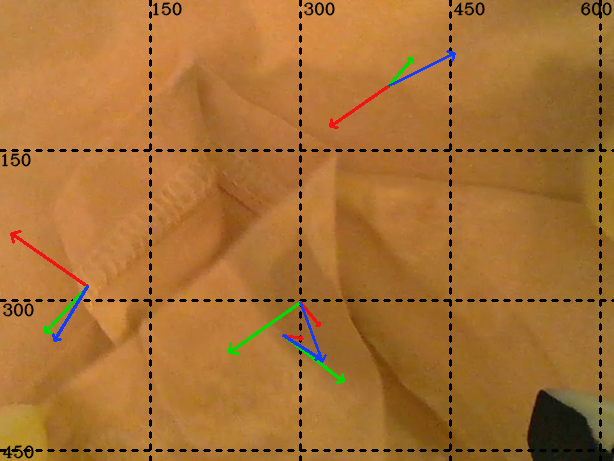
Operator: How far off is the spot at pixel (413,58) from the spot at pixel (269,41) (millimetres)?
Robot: 40 millimetres
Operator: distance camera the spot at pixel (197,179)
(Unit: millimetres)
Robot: 128 millimetres
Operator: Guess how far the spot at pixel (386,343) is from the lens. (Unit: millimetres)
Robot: 130 millimetres
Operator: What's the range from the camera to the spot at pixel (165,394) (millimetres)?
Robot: 113 millimetres
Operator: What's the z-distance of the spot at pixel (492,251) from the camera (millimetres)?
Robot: 135 millimetres
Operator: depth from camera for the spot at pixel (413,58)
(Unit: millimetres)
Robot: 140 millimetres
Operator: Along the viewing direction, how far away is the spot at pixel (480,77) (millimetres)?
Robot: 140 millimetres
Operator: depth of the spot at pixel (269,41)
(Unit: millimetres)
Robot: 139 millimetres
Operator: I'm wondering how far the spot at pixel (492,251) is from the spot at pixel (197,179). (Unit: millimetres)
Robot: 79 millimetres
